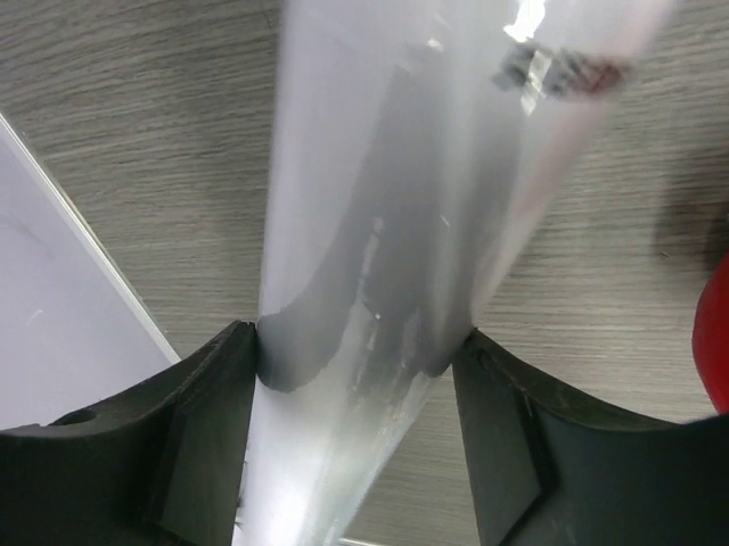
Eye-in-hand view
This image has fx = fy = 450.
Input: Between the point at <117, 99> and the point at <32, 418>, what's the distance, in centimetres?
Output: About 20.0 cm, straight-line.
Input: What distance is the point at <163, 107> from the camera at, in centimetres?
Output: The camera is 15.5 cm from the point at <163, 107>.
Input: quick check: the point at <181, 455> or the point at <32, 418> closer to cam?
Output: the point at <181, 455>
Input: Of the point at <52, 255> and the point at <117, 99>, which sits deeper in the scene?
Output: The point at <52, 255>, it's more distant.
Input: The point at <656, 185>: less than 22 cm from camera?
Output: Yes
